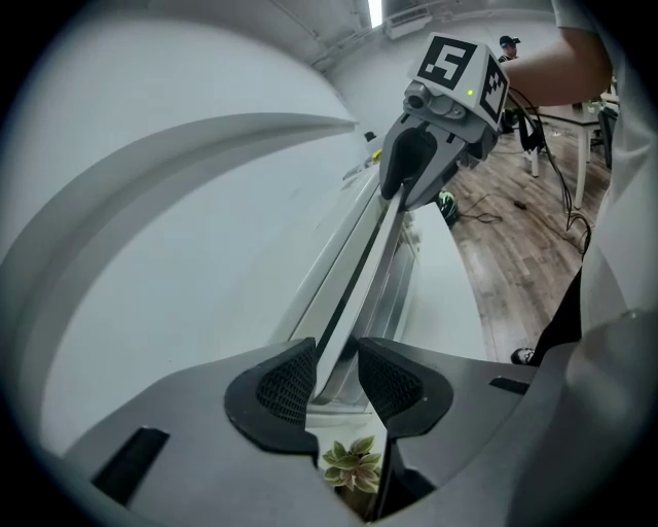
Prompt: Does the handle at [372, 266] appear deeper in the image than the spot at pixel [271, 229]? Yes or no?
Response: No.

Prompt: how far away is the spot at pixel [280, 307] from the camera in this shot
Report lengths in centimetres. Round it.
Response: Around 12 cm.

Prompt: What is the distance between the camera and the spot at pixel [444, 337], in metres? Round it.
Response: Around 0.24 m.

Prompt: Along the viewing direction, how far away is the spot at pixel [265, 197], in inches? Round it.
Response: Around 26 in.

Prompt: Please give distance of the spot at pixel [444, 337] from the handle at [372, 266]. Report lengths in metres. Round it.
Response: Around 0.25 m.

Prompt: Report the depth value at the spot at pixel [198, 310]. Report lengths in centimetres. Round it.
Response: Around 36 cm.

